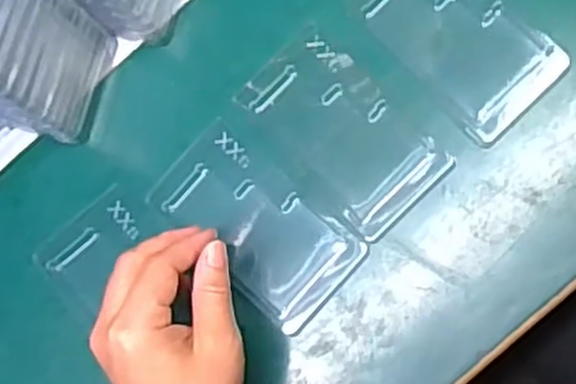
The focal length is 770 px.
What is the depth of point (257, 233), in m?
0.47
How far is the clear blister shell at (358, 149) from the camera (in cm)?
47.9
